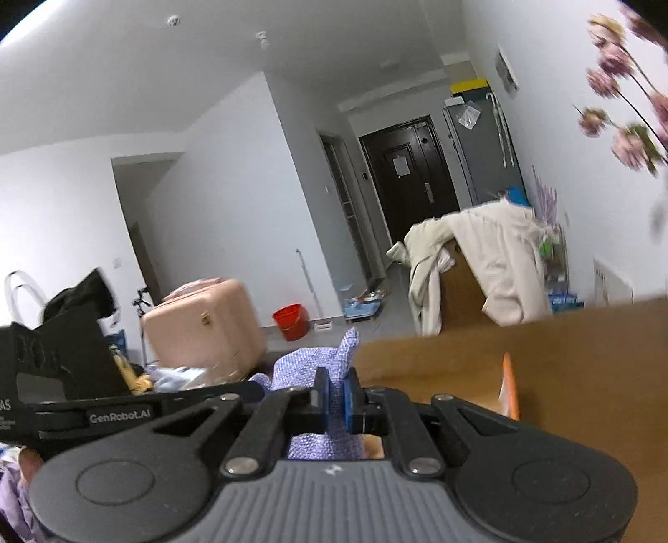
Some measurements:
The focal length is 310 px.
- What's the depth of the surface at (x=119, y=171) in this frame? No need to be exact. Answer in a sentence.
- The image puts the surface at (x=119, y=171) at a depth of 9 ft.
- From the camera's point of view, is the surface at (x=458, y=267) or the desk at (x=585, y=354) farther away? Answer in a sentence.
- From the camera's viewpoint, the farther of the desk at (x=585, y=354) and the surface at (x=458, y=267) is the surface at (x=458, y=267).
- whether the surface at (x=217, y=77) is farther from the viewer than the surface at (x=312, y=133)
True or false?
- false
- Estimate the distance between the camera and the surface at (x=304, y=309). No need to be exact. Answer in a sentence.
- The surface at (x=304, y=309) has a depth from the camera of 11 ft.
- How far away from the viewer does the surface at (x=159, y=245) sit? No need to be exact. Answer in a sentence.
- From where the picture was taken, the surface at (x=159, y=245) is about 12 ft away.
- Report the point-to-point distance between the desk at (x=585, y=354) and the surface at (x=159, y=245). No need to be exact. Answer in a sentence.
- The estimated distance from the surface at (x=159, y=245) to the desk at (x=585, y=354) is 15 ft.
